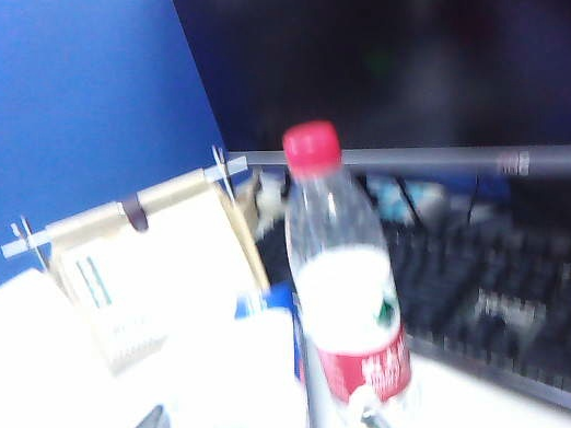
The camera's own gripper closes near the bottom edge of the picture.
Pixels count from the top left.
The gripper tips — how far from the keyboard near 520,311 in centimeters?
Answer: approximately 34.0 cm
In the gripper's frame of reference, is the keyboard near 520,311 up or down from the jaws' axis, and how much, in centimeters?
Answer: down: 18.2 cm
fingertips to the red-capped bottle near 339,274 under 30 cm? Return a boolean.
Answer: true
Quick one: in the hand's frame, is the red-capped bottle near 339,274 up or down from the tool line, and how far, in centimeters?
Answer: down: 10.2 cm
